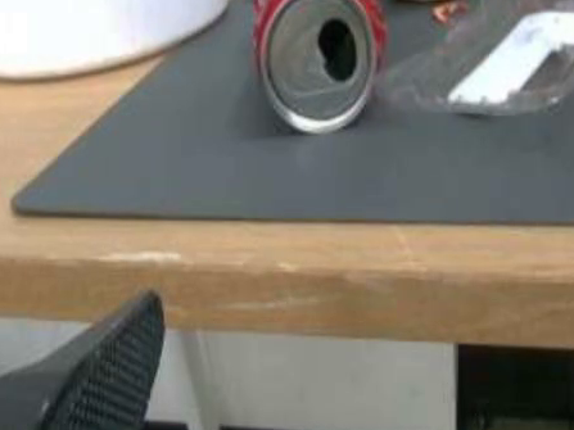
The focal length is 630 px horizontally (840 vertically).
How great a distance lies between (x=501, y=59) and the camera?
32.2 centimetres

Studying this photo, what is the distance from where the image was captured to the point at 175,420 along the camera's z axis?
4.191 ft

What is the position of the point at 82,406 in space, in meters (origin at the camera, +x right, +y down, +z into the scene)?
(-0.029, 0.021, 0.093)

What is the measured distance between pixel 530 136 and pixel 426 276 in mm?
90

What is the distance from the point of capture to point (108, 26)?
411 mm

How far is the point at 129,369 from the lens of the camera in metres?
0.107

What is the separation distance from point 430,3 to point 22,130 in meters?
0.269

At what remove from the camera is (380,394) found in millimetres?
1123

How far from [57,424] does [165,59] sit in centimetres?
35.4

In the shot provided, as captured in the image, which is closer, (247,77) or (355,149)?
(355,149)

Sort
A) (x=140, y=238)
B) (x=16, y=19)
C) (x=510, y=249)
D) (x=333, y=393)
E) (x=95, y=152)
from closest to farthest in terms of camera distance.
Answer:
(x=510, y=249) < (x=140, y=238) < (x=95, y=152) < (x=16, y=19) < (x=333, y=393)

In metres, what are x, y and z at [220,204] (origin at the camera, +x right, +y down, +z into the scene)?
(-0.026, -0.003, 0.262)

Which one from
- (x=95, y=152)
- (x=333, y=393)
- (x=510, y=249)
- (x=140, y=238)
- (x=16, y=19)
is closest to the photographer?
(x=510, y=249)

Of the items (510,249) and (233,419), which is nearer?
(510,249)

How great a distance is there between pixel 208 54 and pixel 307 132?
0.143 meters

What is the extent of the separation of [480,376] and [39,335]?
2.791 feet

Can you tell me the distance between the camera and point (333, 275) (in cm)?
21.7

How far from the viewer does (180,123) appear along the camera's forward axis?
13.26 inches

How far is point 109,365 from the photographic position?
0.102 meters

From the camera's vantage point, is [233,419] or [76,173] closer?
[76,173]

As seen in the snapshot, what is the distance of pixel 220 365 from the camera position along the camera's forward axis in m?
1.196

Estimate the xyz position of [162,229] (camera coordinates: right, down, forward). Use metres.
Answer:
(-0.049, 0.004, 0.257)
